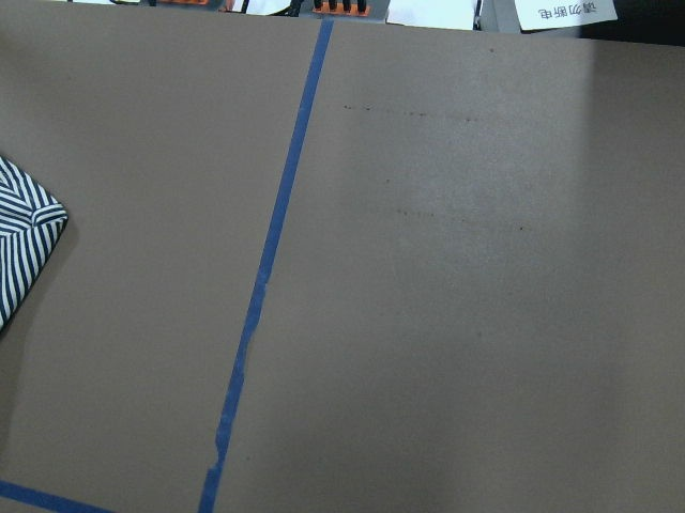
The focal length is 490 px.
A string stretched from the spot at [23, 382] to the spot at [138, 289] would measure 0.108 m.
Of the two, the spot at [138, 289] and the spot at [491, 429], the farther is the spot at [138, 289].
The spot at [23, 382] lies at roughly 0.365 m from the camera.
The distance between the lens and the spot at [539, 263] is 0.340 m.
The camera is separated from the spot at [255, 161] by 0.388 m.
Of the pair the spot at [121, 67] and the spot at [596, 89], the one farther out is the spot at [121, 67].
